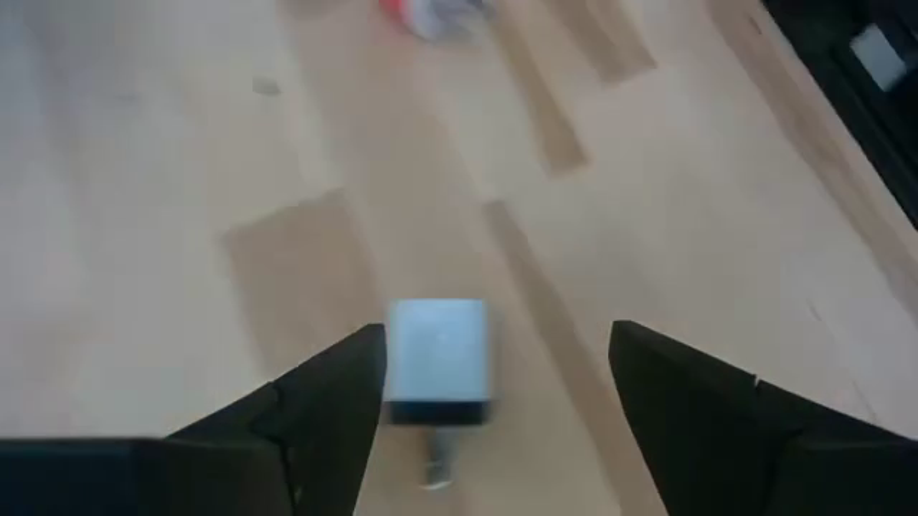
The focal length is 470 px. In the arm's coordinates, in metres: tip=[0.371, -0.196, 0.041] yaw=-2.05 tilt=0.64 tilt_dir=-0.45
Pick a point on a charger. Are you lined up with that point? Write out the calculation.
Charger: pixel (438, 363)
Where the gripper would land if lowered straight down: (494, 362)
Gap right in the image ≈ -0.017 m
Gap up in the image ≈ -0.003 m
Image right, in the arm's axes = (cos(yaw), sin(yaw)) = (cos(-2.05), sin(-2.05)) = (-0.461, -0.887)
Image up, in the arm's axes = (-sin(yaw), cos(yaw)) = (0.887, -0.461)
Move = gap right * image right + gap up * image up = -0.017 * (-0.461, -0.887) + (-0.003) * (0.887, -0.461) = (0.005, 0.016) m
New position = tip + move = (0.371, -0.196) + (0.005, 0.016) = (0.376, -0.180) m
Length of the move = sqrt(0.005^2 + 0.016^2) = 0.017 m
Lined up (within 0.02 m)? 0.017 < 0.02, so yes
